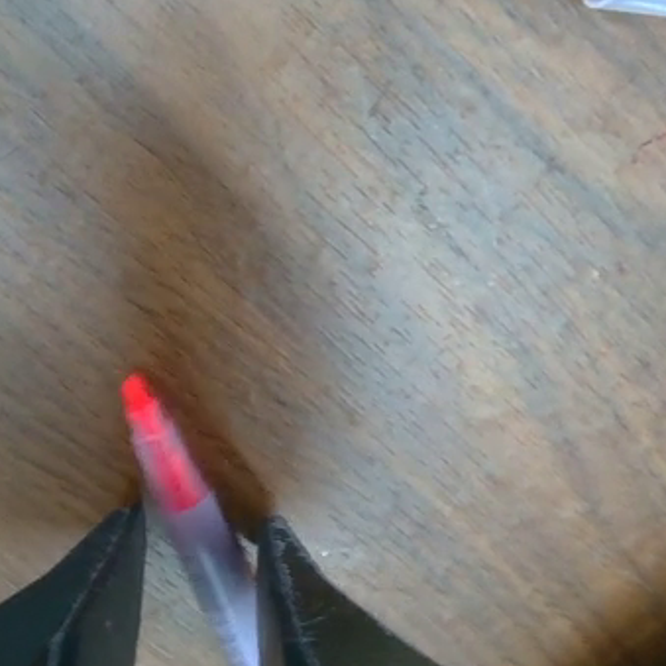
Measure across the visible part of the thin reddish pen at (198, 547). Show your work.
True size ≈ 1.1 cm
Edge pixels: (180, 556), (231, 532)
Size in the image = √((231 − 180)² + (556 − 532)²) = 56 px
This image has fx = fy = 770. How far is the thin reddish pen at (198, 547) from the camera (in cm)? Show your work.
Distance = focal length × true size / size in the image = 770 × 1.1 / 56 = 15.1 cm
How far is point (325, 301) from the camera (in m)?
0.134
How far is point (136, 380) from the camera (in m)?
0.137
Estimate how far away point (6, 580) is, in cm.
15.4
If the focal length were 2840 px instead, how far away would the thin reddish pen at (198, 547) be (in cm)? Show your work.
Distance = focal length × true size / size in the image = 2840 × 1.1 / 56 = 55.8 cm
